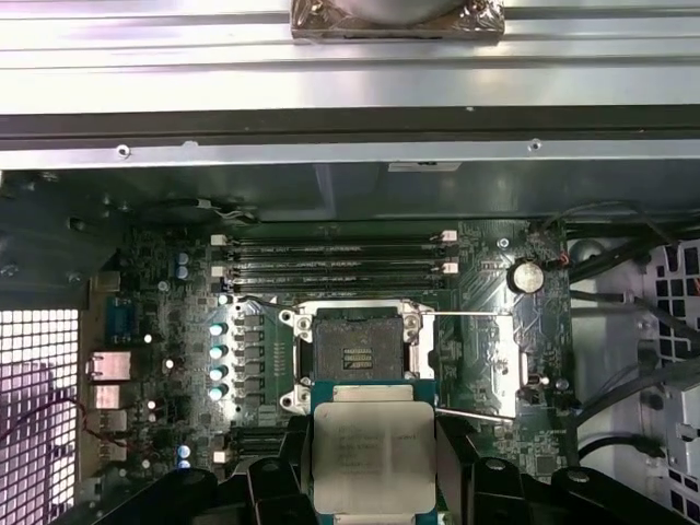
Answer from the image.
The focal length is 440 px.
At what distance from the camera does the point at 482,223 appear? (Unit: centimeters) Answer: ~29.3 centimeters
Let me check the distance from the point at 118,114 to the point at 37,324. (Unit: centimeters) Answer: ~13.6 centimeters
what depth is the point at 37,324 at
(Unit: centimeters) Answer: ~21.9 centimeters
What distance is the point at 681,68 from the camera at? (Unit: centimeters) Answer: ~31.8 centimeters
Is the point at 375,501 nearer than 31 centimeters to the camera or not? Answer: yes
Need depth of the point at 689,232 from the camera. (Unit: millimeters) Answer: ~274 millimeters
